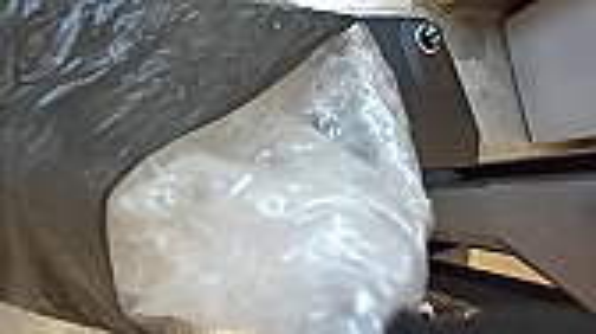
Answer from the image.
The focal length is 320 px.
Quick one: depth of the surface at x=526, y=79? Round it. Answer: Somewhere near 41 inches.
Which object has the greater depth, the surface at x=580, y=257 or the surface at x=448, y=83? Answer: The surface at x=448, y=83 lies farther out.
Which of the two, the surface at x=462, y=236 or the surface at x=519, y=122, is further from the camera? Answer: I think the surface at x=519, y=122.
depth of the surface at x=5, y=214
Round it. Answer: Depth: 7 inches.
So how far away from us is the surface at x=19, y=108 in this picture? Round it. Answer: It's 6 inches away.
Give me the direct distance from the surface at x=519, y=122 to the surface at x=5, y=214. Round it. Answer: About 50 inches apart.
